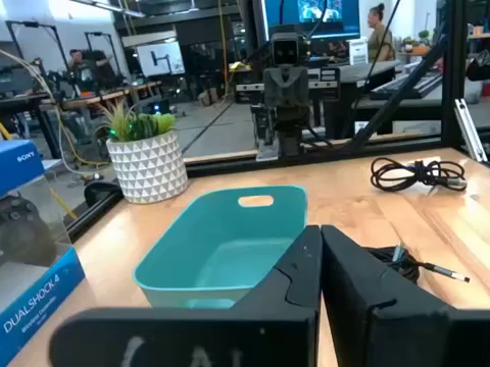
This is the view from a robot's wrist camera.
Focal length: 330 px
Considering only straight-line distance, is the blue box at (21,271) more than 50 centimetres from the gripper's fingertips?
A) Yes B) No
B)
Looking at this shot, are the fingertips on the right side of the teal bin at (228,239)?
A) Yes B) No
A)
